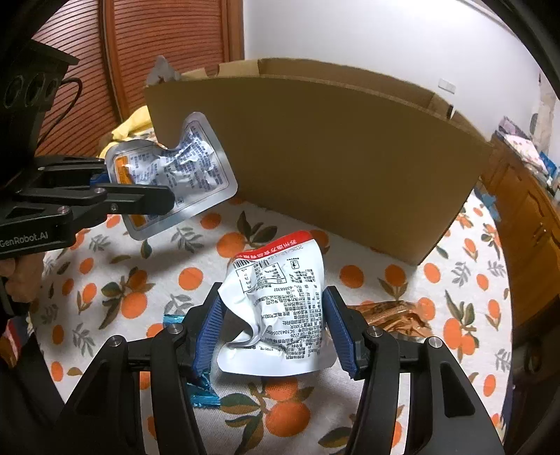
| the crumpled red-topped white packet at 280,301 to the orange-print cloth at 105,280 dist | 16 cm |
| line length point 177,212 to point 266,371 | 11 cm |
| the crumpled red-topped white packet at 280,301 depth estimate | 10 cm |
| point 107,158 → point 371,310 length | 20 cm |
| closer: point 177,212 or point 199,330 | point 199,330 |
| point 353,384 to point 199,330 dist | 10 cm |
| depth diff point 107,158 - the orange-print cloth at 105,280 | -4 cm |
